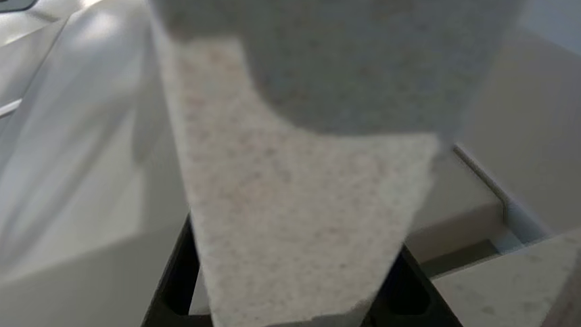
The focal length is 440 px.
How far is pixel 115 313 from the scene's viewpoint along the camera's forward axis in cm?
16.8

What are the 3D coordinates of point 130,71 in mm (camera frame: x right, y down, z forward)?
(-147, -84, 389)

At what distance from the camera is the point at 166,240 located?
195 mm

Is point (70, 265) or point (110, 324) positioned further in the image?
point (70, 265)

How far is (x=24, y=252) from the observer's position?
22.1 cm

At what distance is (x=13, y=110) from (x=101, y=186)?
0.808 ft

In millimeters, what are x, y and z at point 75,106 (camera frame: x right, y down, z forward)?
(-190, -50, 368)

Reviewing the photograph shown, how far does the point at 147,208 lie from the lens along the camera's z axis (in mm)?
218

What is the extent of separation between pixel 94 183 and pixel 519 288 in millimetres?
229

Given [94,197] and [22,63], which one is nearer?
[94,197]

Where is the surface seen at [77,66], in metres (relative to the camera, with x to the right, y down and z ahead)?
(-0.231, -0.105, 0.455)

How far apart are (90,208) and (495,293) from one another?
0.205 metres

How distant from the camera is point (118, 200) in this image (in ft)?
0.762

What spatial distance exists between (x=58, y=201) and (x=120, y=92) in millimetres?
134

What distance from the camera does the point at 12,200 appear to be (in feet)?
0.888

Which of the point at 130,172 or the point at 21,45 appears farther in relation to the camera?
the point at 21,45

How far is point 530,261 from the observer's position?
11.6 cm

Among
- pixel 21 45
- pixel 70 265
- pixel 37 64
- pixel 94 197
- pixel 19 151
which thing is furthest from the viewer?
pixel 21 45

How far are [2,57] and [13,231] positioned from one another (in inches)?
20.77

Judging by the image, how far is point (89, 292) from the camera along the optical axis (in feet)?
0.598

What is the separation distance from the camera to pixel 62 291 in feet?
0.615

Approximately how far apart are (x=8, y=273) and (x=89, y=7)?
1.954ft

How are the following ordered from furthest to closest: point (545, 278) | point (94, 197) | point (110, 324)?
point (94, 197), point (110, 324), point (545, 278)
